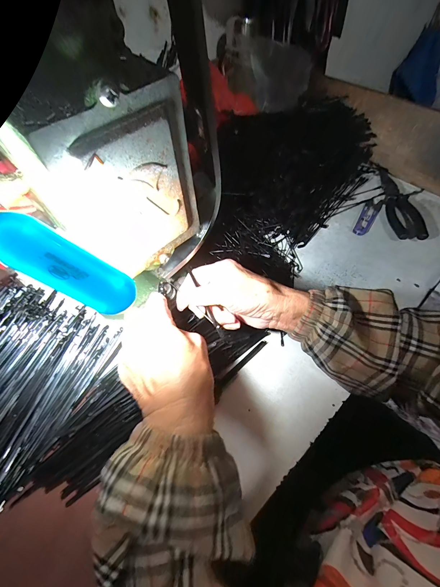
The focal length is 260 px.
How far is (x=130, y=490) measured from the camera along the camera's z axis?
162 mm

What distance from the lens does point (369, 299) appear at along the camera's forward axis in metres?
0.274

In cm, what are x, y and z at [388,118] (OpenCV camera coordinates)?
(29.0, -30.1, 45.3)

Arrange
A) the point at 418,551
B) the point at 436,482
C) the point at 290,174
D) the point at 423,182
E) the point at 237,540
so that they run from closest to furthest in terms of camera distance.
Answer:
the point at 237,540 < the point at 418,551 < the point at 436,482 < the point at 290,174 < the point at 423,182

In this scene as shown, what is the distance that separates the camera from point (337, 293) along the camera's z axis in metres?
0.278

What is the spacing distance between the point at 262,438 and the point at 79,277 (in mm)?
249

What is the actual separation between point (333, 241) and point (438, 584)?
37.8 cm

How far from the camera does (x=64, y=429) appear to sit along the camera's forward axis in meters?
0.288

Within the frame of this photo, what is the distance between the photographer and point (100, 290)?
0.474 feet

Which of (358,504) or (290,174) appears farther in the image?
(290,174)

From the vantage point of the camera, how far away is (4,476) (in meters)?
0.267

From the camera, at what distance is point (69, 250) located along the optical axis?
13.4 centimetres

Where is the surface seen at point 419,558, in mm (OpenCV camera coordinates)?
(159, 211, 210)

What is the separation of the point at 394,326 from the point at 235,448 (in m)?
0.204

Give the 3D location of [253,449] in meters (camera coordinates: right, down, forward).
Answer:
(0.035, 0.165, 0.277)

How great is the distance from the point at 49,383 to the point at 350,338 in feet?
1.111

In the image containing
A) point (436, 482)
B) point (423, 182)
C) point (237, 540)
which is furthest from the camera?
point (423, 182)

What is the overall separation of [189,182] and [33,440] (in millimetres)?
311

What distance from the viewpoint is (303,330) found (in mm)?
286

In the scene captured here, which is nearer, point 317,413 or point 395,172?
point 317,413

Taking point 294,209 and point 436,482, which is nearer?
point 436,482

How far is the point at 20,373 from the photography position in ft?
1.005

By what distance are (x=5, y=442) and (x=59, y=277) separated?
26.1cm
